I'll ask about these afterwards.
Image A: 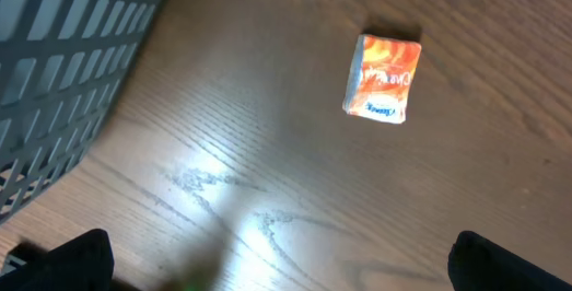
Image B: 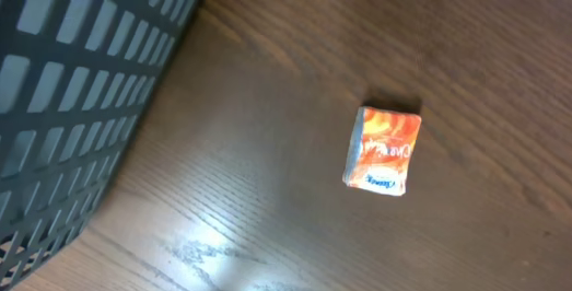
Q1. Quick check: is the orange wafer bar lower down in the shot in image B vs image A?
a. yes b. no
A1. a.

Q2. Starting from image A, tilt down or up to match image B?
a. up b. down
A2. a.

